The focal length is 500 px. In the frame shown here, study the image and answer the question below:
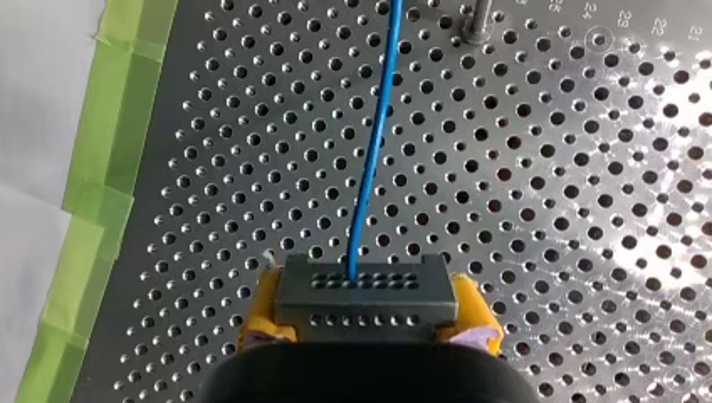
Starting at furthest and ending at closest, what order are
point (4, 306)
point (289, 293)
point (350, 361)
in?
1. point (4, 306)
2. point (289, 293)
3. point (350, 361)

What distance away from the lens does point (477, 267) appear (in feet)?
1.051

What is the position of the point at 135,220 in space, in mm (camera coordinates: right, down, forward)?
(-153, 3, 348)

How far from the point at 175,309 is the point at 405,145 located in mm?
191

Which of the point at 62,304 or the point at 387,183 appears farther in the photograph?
the point at 62,304

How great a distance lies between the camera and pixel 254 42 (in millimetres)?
334

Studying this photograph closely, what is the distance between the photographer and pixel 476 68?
310 millimetres

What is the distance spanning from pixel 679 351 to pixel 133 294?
0.349 meters

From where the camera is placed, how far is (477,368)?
0.083m

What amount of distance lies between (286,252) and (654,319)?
0.748ft

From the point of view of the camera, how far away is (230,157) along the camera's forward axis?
0.336m

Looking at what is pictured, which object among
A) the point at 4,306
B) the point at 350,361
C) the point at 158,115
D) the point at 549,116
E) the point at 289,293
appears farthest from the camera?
the point at 4,306

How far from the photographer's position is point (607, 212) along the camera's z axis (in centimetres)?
30.2

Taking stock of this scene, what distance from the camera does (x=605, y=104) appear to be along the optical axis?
0.300 metres

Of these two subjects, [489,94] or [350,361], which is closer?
[350,361]

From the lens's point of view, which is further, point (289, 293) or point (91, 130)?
point (91, 130)

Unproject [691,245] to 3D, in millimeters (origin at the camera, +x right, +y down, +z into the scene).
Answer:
(195, 18, 297)

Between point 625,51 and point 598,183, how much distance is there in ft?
0.258

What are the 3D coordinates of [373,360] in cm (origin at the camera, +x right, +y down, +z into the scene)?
(0.3, 2.4, 8.4)

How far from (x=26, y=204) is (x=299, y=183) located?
200 mm

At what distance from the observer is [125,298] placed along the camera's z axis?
35.1 cm

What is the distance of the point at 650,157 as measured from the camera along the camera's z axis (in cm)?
29.8

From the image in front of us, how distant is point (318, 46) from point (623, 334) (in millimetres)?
259
